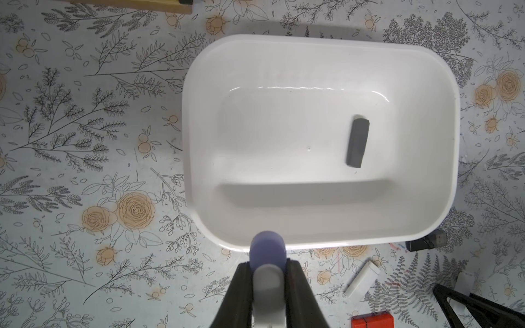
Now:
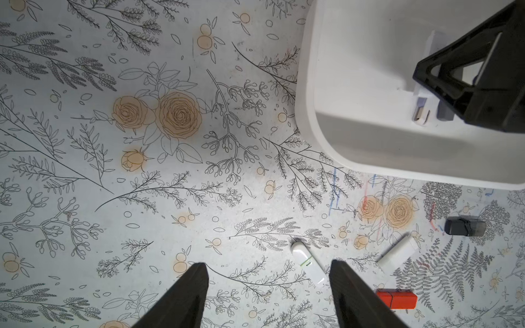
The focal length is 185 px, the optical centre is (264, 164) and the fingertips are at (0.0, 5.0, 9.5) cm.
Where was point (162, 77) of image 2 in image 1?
[116, 184]
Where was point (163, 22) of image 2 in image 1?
[108, 142]
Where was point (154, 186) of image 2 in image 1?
[126, 272]
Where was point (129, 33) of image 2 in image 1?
[83, 159]
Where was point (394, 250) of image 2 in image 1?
[357, 278]
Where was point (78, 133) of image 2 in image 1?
[58, 246]
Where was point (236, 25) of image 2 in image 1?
[167, 126]
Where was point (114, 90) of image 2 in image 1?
[81, 205]
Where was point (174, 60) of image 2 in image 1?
[122, 168]
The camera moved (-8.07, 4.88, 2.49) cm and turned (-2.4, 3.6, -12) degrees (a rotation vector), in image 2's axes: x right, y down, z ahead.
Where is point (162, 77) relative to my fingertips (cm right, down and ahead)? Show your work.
In image 1: (116, 184)
Lens distortion: small
With the camera's turn undone = (116, 184) rotated by (2.4, -3.6, 12) degrees = (96, 143)
Shift in x = 96 − 162 = -66 px
Pixels from centre = 96 − 264 = -168 px
Depth = (focal length × move right − pixels from centre × move ahead) / shift = (185 × (-8.07) − (-168) × 2.49) / (-66) = (-1492.95 − (-418.32)) / (-66) = -1074.63 / (-66) = 16.3 cm
Right of the camera ≈ -9.1 cm
Down from the camera ≈ -7.1 cm
Offset = (right, down, depth) − fingertips = (-9.1, -7.1, 16.3) − (0.0, 5.0, 9.5) = (-9.1, -12.1, 6.8) cm
Between the fingers? no
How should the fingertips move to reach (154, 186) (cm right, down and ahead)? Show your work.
In image 1: (126, 272)
Lens distortion: small
With the camera's turn undone = (126, 272) rotated by (2.4, -3.6, 12) degrees = (90, 234)
Shift in x = 90 − 154 = -64 px
Pixels from centre = 90 − 264 = -174 px
Depth = (focal length × move right − pixels from centre × move ahead) / shift = (185 × (-8.07) − (-174) × 2.49) / (-64) = (-1492.95 − (-433.26)) / (-64) = -1059.69 / (-64) = 16.6 cm
Right of the camera = (x − centre x) × depth / focal length = (154 − 264) × 16.6 / 185 = -9.9 cm
Down from the camera = (y − centre y) × depth / focal length = (186 − 164) × 16.6 / 185 = 2.0 cm
Offset = (right, down, depth) − fingertips = (-9.9, 2.0, 16.6) − (0.0, 5.0, 9.5) = (-9.9, -3.0, 7.1) cm
Between the fingers? no
